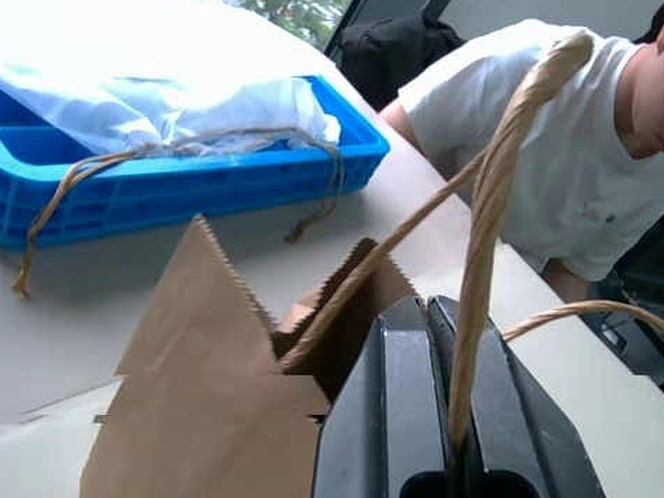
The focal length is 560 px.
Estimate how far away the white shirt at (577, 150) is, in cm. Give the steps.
Physical size ≈ 41.8 cm
Endpoints: (474, 40), (648, 226)
Size in the image = √((648 − 474)² + (226 − 40)²) = 255 px
Depth = focal length × physical size ÷ size in the image = 560 × 41.8 ÷ 255 = 91.8 cm
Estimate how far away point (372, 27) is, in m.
0.935
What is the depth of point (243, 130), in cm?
41.3
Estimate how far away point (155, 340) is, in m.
0.170
